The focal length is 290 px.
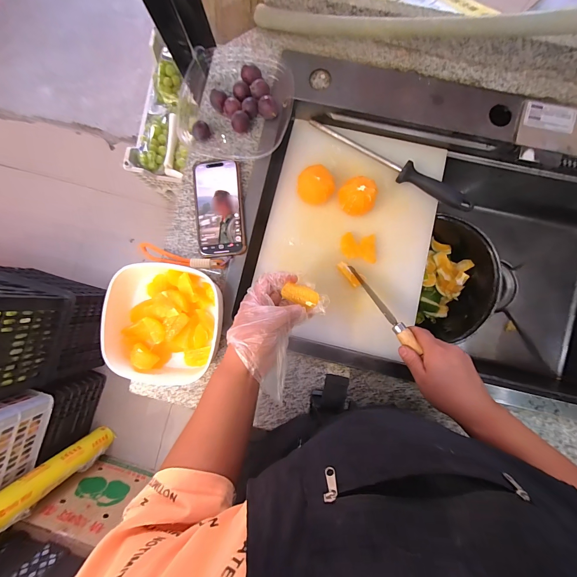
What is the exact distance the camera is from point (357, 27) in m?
0.394

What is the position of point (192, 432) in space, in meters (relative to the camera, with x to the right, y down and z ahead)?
(-0.108, 0.162, 0.325)

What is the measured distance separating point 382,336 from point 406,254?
0.144 metres

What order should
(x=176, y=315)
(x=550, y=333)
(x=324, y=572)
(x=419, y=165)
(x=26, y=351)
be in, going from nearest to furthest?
(x=324, y=572)
(x=176, y=315)
(x=419, y=165)
(x=550, y=333)
(x=26, y=351)

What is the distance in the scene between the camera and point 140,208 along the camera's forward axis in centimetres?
134.6

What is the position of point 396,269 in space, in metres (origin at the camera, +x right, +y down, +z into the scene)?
(0.176, -0.031, 0.471)

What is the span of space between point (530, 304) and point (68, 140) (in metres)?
1.824

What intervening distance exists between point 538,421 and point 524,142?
433 millimetres

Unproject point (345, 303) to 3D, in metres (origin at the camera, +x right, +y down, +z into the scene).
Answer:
(0.094, 0.024, 0.475)

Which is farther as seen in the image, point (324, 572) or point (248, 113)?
point (248, 113)

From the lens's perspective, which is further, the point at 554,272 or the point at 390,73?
the point at 554,272

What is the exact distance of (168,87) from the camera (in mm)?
996

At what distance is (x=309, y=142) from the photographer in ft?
1.634

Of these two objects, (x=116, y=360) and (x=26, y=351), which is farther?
(x=26, y=351)

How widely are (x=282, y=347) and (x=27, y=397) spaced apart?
4.058ft

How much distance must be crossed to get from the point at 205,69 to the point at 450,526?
24.65 inches

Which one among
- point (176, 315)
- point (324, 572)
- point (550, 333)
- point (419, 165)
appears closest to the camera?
point (324, 572)

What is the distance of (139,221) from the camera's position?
136.1 cm

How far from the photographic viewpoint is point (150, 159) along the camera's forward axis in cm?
100.0

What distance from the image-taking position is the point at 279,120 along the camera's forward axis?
45.8 cm

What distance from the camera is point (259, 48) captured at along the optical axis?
1.506ft

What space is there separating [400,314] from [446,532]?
0.309 m

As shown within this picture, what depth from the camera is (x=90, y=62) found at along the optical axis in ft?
4.216
